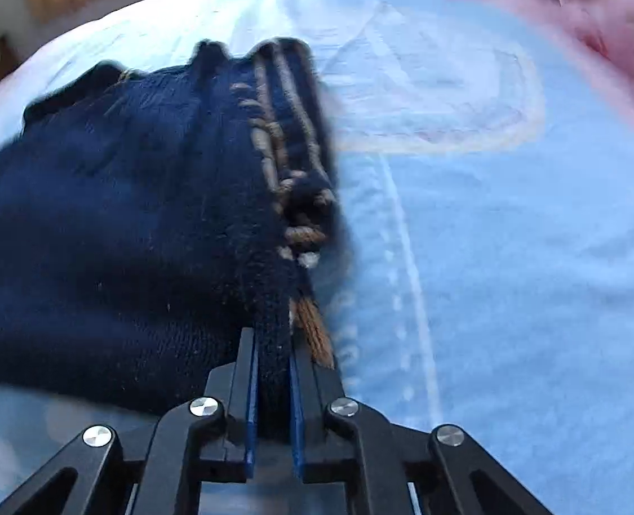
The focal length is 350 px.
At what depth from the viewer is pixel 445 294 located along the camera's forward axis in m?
0.124

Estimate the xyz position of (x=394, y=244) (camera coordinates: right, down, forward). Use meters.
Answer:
(0.033, -0.005, 0.143)

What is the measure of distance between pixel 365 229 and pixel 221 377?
91mm

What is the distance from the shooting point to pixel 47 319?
12.6cm

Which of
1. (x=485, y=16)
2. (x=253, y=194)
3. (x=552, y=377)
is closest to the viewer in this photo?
(x=552, y=377)

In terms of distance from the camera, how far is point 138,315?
121 mm

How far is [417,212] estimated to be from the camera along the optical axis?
0.504 ft

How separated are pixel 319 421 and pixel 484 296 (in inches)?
3.22

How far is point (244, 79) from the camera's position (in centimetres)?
20.2

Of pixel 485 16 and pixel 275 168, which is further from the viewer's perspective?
pixel 485 16

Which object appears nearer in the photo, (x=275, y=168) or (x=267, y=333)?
(x=267, y=333)

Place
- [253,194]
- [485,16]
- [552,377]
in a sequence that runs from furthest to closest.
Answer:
1. [485,16]
2. [253,194]
3. [552,377]

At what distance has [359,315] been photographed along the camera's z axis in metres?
0.124

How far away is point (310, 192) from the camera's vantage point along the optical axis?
0.146 meters

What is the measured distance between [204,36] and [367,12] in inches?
8.30

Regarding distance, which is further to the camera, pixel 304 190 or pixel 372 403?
pixel 304 190

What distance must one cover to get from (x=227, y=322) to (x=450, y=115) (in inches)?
7.35

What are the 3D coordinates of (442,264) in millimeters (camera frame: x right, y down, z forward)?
(51, 3, 133)

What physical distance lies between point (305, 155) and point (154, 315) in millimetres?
102

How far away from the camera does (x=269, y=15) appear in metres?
0.381

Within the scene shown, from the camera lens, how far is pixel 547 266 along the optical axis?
12.4 centimetres

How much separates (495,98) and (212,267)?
0.227 m

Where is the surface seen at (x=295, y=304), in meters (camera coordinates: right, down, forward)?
(-0.007, 0.015, 0.112)
